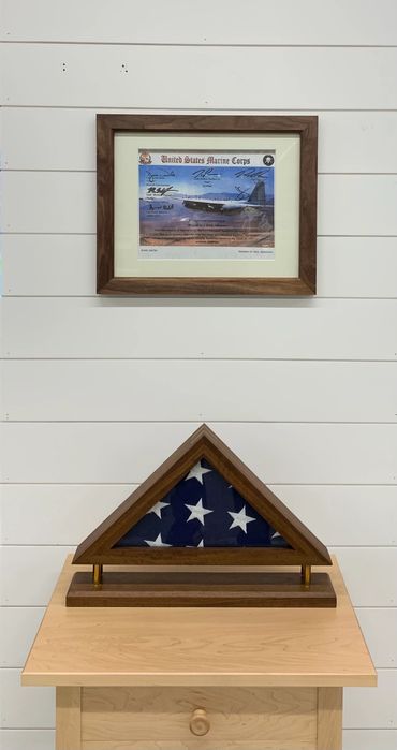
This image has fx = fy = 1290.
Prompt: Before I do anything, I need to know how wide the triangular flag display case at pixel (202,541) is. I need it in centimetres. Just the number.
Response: 42.4

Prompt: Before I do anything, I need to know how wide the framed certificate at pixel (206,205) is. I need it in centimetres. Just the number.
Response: 41.6

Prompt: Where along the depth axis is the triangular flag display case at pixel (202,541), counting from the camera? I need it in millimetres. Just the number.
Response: 2291

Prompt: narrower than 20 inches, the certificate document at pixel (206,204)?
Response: yes

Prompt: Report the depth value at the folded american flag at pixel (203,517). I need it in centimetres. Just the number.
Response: 228.9

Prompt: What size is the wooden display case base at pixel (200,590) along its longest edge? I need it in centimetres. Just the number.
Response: 46.4

